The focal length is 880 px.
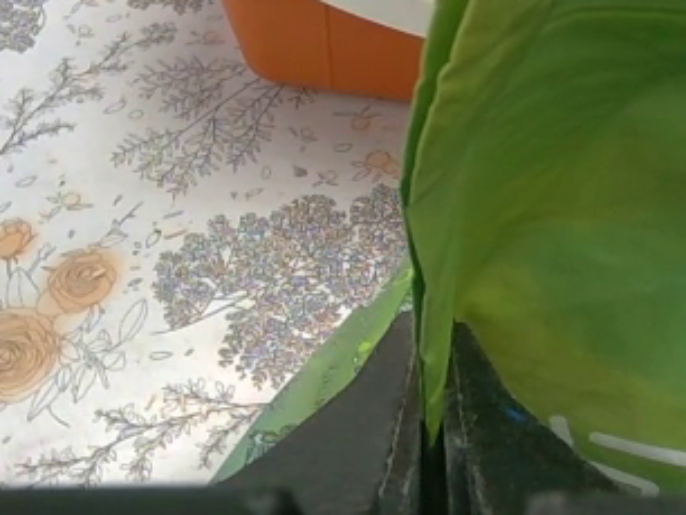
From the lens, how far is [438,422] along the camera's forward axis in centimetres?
10.0

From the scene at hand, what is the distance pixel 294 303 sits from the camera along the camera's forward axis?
0.376 meters

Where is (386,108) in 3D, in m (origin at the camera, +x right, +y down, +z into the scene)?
(0.022, -0.074, 0.434)

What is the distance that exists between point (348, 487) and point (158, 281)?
31.4cm

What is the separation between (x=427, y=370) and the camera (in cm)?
11.6

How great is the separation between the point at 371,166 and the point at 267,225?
57 mm

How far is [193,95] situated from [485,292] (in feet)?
1.075

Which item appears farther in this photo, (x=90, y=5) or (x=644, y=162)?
(x=90, y=5)

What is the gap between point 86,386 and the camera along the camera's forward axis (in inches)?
14.08

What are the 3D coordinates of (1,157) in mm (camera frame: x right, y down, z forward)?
(-155, -46, 421)

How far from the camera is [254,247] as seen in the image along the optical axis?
392 mm

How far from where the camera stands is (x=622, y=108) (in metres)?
0.125

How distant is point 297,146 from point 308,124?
0.048 feet

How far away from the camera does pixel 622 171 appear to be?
131 millimetres

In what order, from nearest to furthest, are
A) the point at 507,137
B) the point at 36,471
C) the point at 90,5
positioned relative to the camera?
the point at 507,137 < the point at 36,471 < the point at 90,5

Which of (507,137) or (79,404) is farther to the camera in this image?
(79,404)

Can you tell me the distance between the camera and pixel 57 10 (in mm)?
474

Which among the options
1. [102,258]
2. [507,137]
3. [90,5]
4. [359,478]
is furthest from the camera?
[90,5]

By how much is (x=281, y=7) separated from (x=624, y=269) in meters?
0.267

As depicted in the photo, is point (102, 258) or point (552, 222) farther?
point (102, 258)

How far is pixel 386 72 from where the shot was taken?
403 mm

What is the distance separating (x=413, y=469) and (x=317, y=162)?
33.8 cm

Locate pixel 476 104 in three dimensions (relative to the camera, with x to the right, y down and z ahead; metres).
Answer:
(0.014, -0.016, 0.092)
